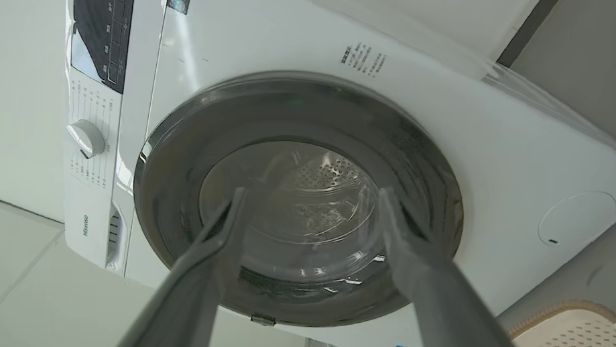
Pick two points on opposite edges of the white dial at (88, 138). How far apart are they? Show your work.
Physical size ≈ 5.4 cm
Edges: (77, 121), (98, 153)
Size in pixels = √((98 - 77)² + (153 - 121)²) = 38 px
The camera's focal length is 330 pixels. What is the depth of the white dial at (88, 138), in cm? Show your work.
Distance from the camera = focal length · physical size / size in pixels = 330 · 5.4 / 38 = 46.9 cm
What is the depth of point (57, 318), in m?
1.080
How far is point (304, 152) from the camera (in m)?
0.516
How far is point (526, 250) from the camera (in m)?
0.537
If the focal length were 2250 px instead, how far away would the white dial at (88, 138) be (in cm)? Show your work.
Distance from the camera = focal length · physical size / size in pixels = 2250 · 5.4 / 38 = 319.7 cm
